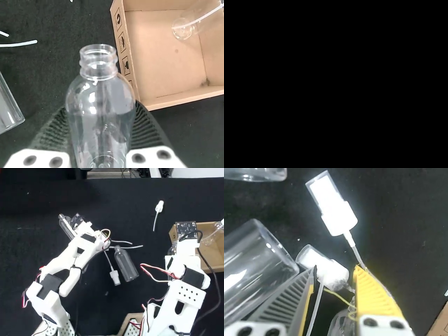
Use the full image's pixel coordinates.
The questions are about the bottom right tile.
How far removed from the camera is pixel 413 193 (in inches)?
6.12

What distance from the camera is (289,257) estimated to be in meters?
0.126

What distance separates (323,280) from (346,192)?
0.073 metres

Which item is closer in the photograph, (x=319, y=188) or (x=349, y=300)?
(x=319, y=188)

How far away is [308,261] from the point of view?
0.124 meters

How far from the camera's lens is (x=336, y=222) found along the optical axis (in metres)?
0.111

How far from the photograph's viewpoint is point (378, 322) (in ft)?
0.251

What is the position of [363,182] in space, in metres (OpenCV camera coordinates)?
(0.026, -0.056, 0.132)

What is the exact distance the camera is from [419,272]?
0.189m

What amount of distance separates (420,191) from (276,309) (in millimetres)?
166

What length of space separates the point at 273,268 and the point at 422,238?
0.158 meters

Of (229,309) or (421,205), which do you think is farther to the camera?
(421,205)

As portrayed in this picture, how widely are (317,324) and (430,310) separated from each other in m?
0.163

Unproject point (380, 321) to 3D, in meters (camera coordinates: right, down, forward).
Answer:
(0.023, 0.035, 0.077)

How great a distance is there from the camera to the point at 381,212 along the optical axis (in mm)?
147

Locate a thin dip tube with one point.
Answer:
(358, 255)

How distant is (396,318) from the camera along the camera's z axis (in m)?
0.079

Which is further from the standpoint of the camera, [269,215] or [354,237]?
[354,237]
